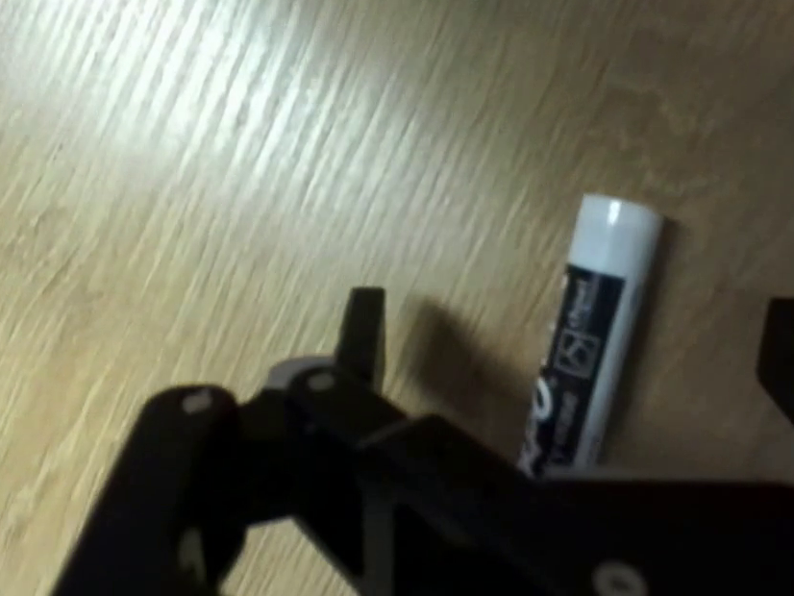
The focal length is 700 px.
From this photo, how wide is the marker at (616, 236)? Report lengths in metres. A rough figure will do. That'd be about 0.02 metres.
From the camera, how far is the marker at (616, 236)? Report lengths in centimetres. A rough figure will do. Its depth is about 17 centimetres.
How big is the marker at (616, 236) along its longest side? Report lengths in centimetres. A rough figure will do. Around 7 centimetres, longest side.
